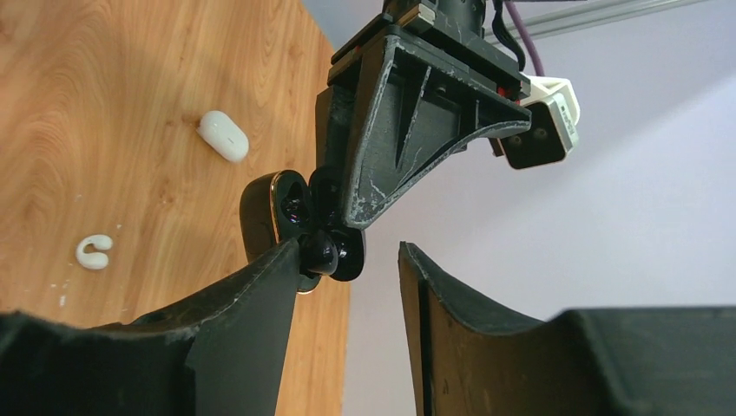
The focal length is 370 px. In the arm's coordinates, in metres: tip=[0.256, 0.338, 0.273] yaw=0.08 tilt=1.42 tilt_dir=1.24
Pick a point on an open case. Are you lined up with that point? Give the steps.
Open case: at (259, 213)
Where the gripper would land, going straight down: (328, 252)
Offset right in the picture ≈ -0.012 m
Offset up in the picture ≈ 0.016 m
Picture right, in the arm's axes = (cos(yaw), sin(yaw)) = (cos(0.08), sin(0.08)) = (0.997, 0.080)
Picture up, in the arm's axes = (-sin(yaw), cos(yaw)) = (-0.080, 0.997)
Move = offset right · picture right + offset up · picture up = -0.012 · (0.997, 0.080) + 0.016 · (-0.080, 0.997) = (-0.013, 0.015) m
Goal = tip + move = (0.256, 0.338) + (-0.013, 0.015) = (0.243, 0.353) m
Distance to move = √((-0.013)² + 0.015²) = 0.01985 m
Lined up (within 0.02 m)? 0.01985 < 0.02, so yes
